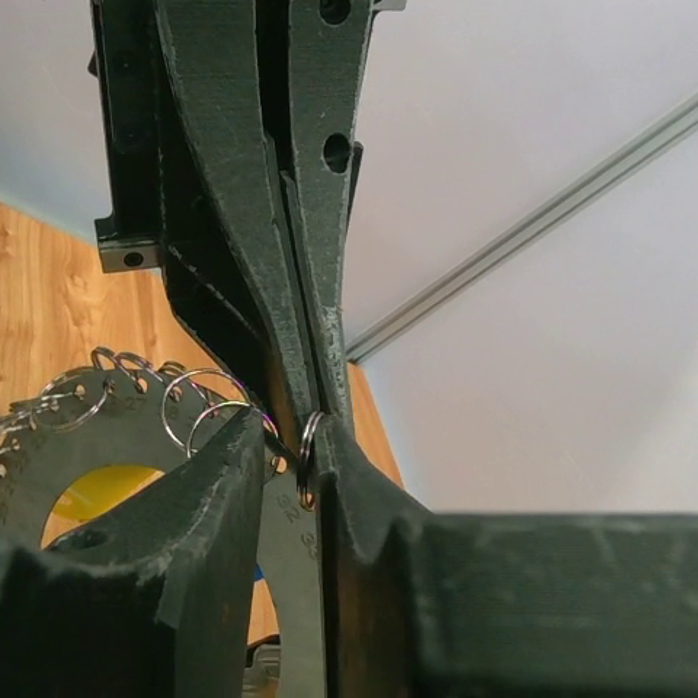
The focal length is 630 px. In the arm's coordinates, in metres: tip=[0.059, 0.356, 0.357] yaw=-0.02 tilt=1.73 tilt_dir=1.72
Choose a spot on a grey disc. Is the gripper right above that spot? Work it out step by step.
Grey disc: at (119, 436)
Spot straight below the gripper: (287, 420)
Gap right in the image ≈ -0.021 m
Gap up in the image ≈ 0.009 m (measured in the arm's xy plane; from this camera angle, the point appears below the landing spot)
Image right, in the arm's axes = (cos(yaw), sin(yaw)) = (cos(-0.02), sin(-0.02)) = (1.000, -0.020)
Image up, in the arm's axes = (-sin(yaw), cos(yaw)) = (0.020, 1.000)
Move = gap right × image right + gap up × image up = -0.021 × (1.000, -0.020) + 0.009 × (0.020, 1.000) = (-0.021, 0.009) m
New position = tip + move = (0.059, 0.356) + (-0.021, 0.009) = (0.038, 0.365) m
Distance to move = √((-0.021)² + 0.009²) = 0.023 m
Lined up (within 0.02 m)? 0.023 ≥ 0.02, so no
